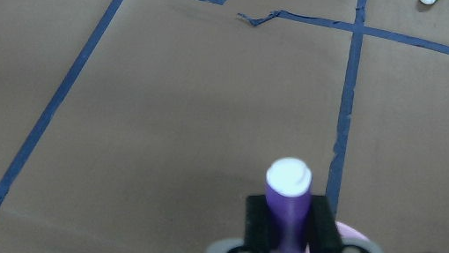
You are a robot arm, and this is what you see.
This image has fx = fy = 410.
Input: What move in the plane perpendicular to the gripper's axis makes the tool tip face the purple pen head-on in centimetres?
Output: Left by 0.2 cm, up by 2.4 cm
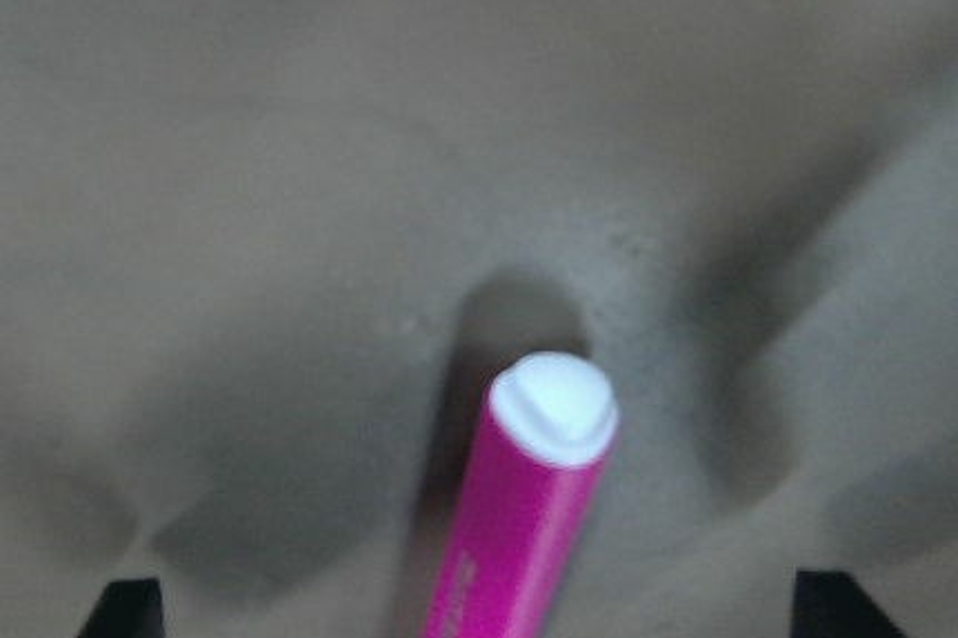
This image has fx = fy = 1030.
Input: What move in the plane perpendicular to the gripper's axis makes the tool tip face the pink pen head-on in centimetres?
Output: Right by 0.6 cm, up by 4.1 cm
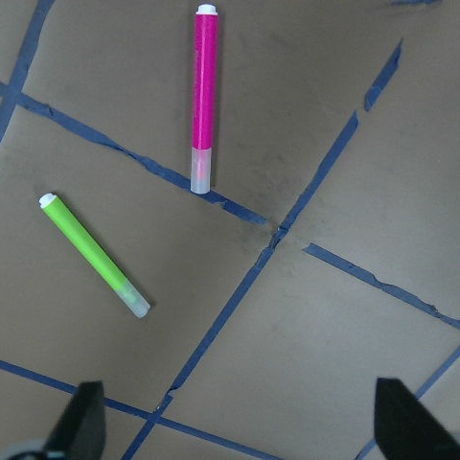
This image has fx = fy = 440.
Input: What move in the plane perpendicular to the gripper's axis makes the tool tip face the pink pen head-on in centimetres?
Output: Left by 1.2 cm, up by 17.9 cm
